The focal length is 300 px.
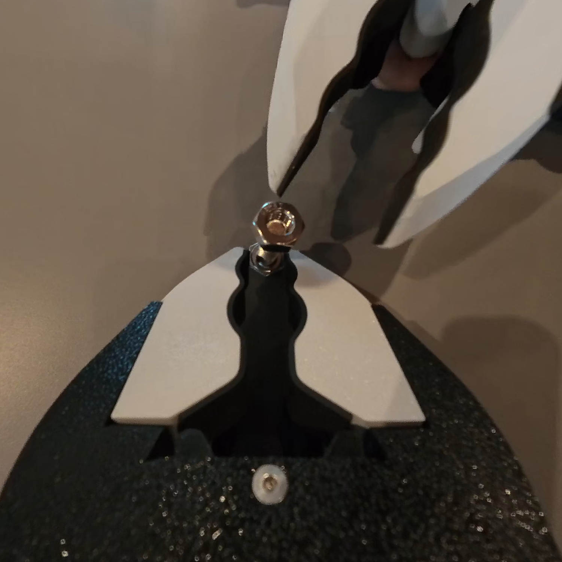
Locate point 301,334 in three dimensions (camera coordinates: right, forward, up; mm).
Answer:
(5, 85, -15)

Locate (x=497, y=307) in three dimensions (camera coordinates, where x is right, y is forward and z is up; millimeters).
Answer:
(110, 160, -13)

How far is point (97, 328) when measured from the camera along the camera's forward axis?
0.129 metres

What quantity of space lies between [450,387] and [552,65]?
3.56 inches

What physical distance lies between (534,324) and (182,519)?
18.4cm

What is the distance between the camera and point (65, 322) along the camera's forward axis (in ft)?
0.418

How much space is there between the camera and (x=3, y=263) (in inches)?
5.09

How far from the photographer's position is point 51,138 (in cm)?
14.7

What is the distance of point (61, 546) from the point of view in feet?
0.139

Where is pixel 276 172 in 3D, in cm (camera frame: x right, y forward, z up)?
(-0.2, 10.0, 3.6)

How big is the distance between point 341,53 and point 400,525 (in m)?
0.111

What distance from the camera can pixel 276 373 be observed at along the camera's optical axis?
0.447ft

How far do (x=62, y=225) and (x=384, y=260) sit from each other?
158 mm

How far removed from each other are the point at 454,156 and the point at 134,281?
0.132 metres

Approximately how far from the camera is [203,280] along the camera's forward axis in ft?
0.342

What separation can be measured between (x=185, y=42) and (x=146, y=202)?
107 mm

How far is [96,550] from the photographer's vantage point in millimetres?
42

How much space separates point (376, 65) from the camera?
0.412ft
